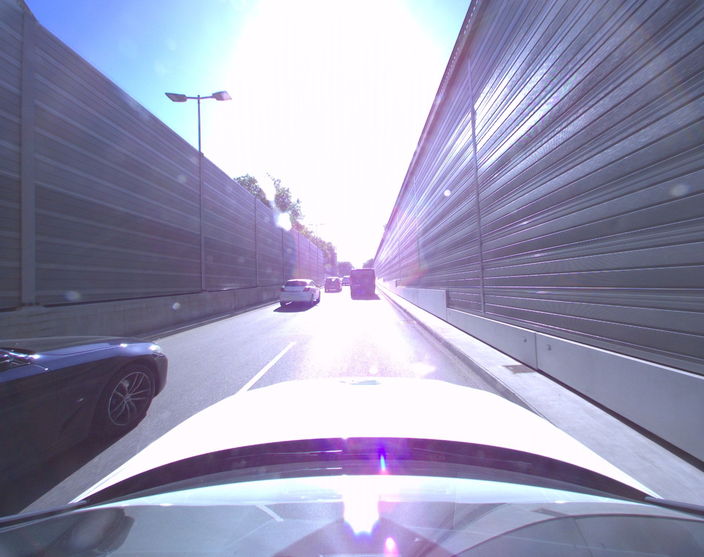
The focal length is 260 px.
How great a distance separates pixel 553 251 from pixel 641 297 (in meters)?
1.13

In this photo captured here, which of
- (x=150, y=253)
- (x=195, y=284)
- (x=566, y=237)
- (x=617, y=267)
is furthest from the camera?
(x=195, y=284)

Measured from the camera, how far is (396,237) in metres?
18.8

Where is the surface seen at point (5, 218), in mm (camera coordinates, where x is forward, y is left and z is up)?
(4391, 5863, 961)

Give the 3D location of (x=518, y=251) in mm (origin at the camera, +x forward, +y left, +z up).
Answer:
(4125, -2522, 391)

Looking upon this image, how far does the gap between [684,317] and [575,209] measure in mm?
1450

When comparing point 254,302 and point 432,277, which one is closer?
point 432,277

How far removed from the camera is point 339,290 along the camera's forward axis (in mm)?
26600

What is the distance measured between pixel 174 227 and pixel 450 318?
8.88 meters

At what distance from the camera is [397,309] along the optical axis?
1182 cm

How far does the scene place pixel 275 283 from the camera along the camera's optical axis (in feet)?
58.1

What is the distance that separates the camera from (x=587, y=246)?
2.85 m

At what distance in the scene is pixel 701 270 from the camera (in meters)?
1.89

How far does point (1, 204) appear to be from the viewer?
437cm

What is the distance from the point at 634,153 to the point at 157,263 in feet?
32.1

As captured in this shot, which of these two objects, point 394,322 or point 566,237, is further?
point 394,322

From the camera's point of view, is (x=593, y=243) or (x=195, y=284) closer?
(x=593, y=243)

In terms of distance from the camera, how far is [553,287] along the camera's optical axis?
3.38 m

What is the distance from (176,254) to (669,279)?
10486mm

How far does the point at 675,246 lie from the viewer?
2.05m

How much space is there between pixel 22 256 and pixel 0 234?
0.44 metres

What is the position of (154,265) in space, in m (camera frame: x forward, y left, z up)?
(7.49, 5.77, 0.32)

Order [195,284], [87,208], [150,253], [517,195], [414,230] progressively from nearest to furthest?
[517,195] < [87,208] < [150,253] < [195,284] < [414,230]
